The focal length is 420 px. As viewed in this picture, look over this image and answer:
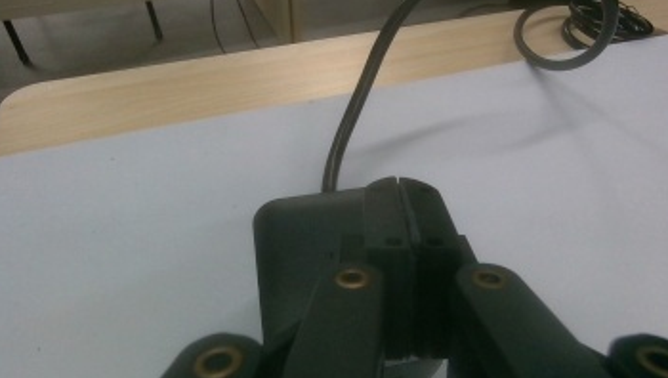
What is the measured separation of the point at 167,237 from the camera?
0.207m

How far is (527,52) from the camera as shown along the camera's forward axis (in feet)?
1.005

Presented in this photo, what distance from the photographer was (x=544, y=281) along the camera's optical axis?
0.191 m

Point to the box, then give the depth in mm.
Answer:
(300, 245), 136 mm

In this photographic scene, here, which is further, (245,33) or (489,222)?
(245,33)

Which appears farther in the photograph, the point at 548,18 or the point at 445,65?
the point at 548,18

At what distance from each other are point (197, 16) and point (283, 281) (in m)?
1.765

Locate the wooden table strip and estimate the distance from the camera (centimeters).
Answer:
(172, 88), 31.4 centimeters

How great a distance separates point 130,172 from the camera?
23.2 cm

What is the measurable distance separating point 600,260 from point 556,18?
278mm

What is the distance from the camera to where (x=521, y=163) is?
24.0 cm

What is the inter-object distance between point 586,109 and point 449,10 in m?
1.593

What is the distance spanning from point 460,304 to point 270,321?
0.049 meters

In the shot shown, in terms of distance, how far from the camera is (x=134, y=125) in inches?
11.39

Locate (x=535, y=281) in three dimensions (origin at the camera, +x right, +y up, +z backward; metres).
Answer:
(0.096, -0.044, -0.191)

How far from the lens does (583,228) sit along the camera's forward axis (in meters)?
0.211

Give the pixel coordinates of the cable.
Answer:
(357, 100)

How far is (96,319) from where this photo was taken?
18.1 centimetres

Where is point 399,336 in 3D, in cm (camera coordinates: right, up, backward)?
(1.3, -2.8, -7.9)
